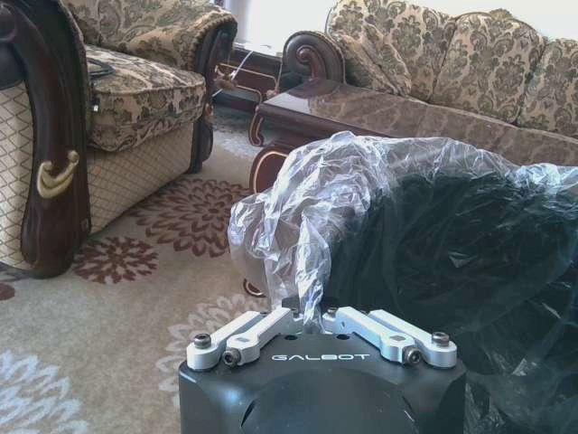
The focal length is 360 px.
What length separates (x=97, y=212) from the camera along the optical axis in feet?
3.148

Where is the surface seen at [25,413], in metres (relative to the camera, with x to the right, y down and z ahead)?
(-0.444, 0.320, 0.593)

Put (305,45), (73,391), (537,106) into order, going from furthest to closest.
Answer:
(537,106), (305,45), (73,391)

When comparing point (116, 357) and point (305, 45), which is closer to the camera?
point (116, 357)

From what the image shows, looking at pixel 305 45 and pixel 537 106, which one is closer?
pixel 305 45

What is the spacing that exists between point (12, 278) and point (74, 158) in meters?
0.331

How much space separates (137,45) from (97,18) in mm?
222

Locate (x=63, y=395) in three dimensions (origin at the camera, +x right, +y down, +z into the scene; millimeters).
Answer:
(-406, 309, 631)

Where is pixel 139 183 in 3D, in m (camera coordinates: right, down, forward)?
(-0.485, -0.124, 1.138)

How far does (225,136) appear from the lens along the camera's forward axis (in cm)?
214.5

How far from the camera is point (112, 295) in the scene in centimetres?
86.3

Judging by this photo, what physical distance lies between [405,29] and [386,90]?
614 mm

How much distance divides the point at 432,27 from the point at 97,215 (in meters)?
2.130

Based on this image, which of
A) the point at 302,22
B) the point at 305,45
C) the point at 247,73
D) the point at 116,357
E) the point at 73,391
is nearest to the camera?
the point at 73,391

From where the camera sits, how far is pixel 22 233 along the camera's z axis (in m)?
0.746

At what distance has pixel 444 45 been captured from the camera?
214.3 centimetres

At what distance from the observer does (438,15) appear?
2.109 meters

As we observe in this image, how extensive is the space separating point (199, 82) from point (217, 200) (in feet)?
1.441

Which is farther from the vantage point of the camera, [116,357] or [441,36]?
[441,36]

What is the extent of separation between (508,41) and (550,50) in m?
0.243

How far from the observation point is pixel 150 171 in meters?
1.178

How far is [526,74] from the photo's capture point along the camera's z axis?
2108 millimetres

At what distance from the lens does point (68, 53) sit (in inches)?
27.27
